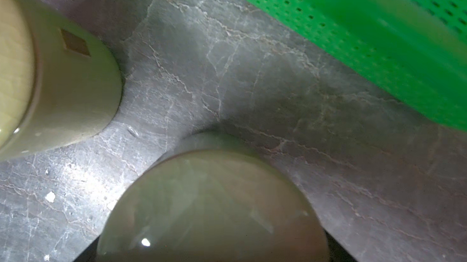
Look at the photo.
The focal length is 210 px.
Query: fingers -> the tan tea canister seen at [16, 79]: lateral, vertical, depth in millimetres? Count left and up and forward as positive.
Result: 69, 65, 10
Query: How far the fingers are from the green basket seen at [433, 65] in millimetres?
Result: 98
